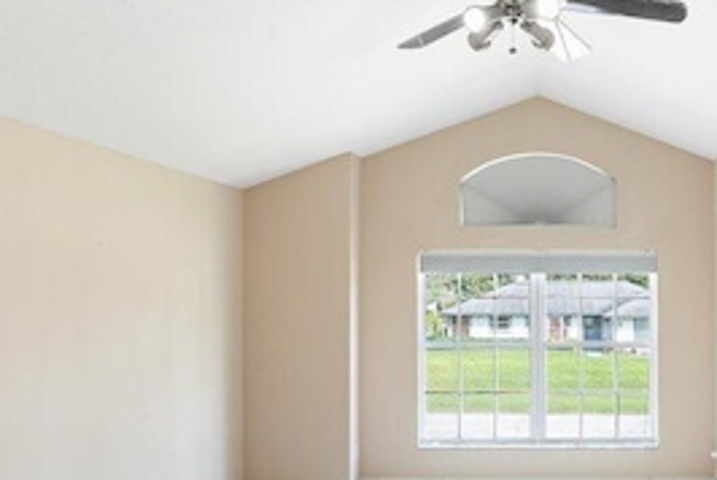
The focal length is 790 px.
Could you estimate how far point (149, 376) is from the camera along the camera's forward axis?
14.8ft

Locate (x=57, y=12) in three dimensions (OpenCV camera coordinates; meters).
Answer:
(-0.92, -0.72, 2.74)

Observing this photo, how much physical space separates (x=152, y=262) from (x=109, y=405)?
2.80ft

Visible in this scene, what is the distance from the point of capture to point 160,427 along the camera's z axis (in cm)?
463

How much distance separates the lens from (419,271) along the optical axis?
6053 millimetres

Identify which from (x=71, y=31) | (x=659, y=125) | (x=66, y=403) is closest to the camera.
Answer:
(x=71, y=31)

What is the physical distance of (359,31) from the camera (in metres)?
3.59

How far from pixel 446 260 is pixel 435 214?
359 mm

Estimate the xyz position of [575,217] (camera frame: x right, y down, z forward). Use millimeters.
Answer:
(1688, -174, 5901)

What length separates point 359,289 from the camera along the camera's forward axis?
6.08m

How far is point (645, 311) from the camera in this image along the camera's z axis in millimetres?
5866

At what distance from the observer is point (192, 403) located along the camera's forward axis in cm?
506

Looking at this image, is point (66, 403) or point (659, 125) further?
point (659, 125)

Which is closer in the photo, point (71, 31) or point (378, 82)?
point (71, 31)

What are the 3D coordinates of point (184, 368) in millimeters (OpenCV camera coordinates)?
(-1005, 781, 4962)

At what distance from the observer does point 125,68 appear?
3314 millimetres

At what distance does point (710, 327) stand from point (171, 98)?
4.15 metres

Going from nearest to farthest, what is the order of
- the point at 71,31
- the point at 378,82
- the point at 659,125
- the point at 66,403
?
the point at 71,31 → the point at 66,403 → the point at 378,82 → the point at 659,125

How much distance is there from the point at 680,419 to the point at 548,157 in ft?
7.35

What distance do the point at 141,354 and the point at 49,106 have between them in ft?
5.00

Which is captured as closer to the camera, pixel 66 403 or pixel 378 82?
pixel 66 403

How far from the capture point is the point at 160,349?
15.3 ft

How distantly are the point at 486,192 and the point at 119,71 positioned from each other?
10.9 ft
